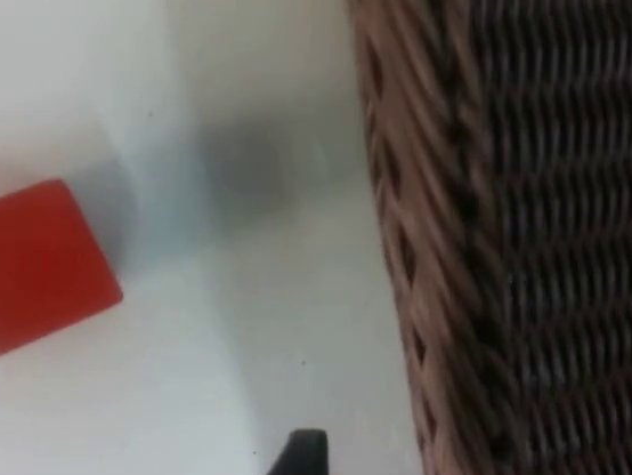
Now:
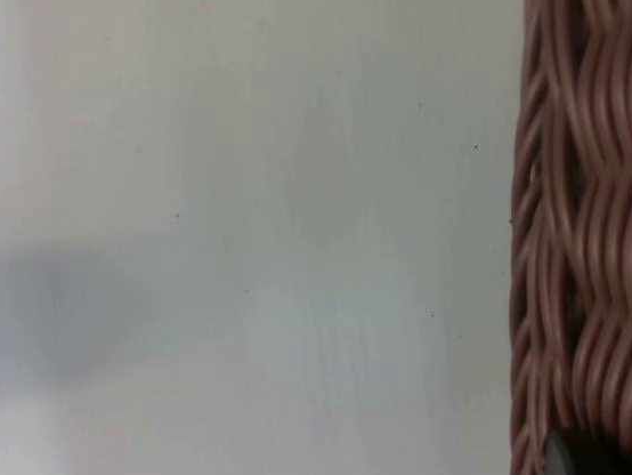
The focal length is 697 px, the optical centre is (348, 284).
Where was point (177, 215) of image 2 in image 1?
out of view
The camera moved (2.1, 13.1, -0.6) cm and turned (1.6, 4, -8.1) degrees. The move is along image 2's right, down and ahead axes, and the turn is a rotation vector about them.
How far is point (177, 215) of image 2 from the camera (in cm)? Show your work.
Match in image 1: out of view, so can't triangulate
Estimated depth ≈ 21.4 cm
